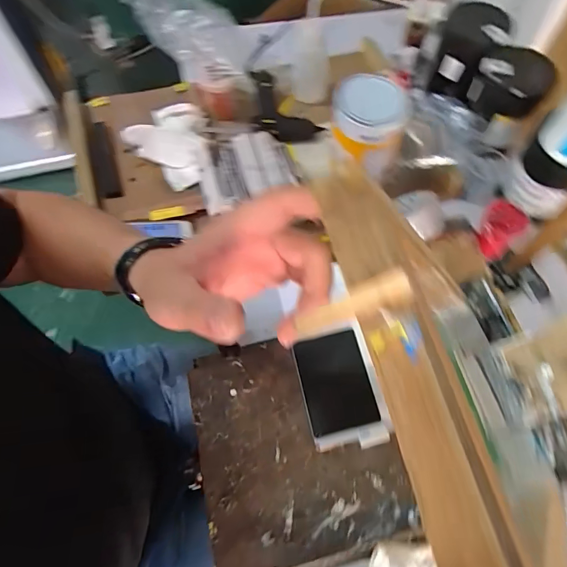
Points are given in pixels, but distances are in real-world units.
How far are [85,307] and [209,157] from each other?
96.3 centimetres

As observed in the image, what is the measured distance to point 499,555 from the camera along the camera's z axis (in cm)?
11.2

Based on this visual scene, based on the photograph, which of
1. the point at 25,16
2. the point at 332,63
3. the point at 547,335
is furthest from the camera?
the point at 25,16

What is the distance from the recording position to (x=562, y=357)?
310 millimetres

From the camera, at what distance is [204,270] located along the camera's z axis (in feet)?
0.801

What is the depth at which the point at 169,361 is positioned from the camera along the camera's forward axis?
600mm

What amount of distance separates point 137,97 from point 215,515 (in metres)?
0.714

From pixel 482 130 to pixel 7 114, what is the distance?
158.0cm

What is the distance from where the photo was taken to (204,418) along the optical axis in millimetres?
468

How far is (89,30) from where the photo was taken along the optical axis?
159.8 centimetres

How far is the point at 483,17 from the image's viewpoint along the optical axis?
66.6 cm

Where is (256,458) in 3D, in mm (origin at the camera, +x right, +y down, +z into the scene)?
(-29, 199, 442)

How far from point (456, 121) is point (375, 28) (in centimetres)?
40.9

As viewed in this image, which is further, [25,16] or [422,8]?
[25,16]

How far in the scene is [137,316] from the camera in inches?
54.78

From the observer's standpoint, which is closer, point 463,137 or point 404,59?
point 463,137

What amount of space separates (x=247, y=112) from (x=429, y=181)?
0.361 m

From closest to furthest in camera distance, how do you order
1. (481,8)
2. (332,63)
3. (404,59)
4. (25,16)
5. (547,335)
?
(547,335) → (481,8) → (404,59) → (332,63) → (25,16)

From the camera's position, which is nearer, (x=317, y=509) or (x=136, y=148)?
(x=317, y=509)

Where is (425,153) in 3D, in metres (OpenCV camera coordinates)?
(0.241, -0.219, 0.652)

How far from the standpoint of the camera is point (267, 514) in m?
0.418

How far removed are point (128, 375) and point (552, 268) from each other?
0.690 meters

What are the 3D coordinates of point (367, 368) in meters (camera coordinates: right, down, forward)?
(0.100, 0.100, 0.450)
